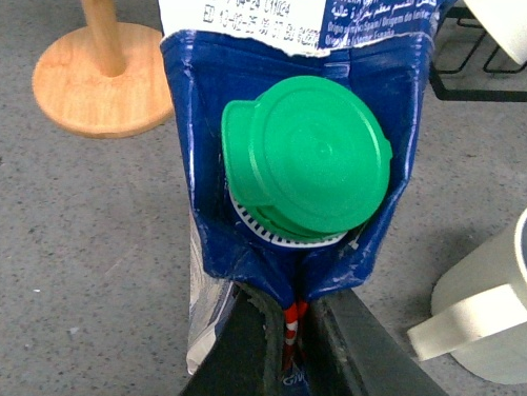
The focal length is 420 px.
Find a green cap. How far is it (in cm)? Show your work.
Location: (306, 150)
Edge pixels: (275, 84), (337, 233)
Apparent size = sqrt((337 - 275)^2 + (233 - 84)^2) = 161 px
Actual size: about 3.0 cm
Depth = focal length * actual size / apparent size = 420 * 3.0 / 161 = 7.8 cm
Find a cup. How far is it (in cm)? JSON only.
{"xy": [507, 308], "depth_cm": 19.3}
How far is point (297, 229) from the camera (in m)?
0.076
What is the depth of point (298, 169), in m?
0.077
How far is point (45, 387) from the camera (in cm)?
23.0
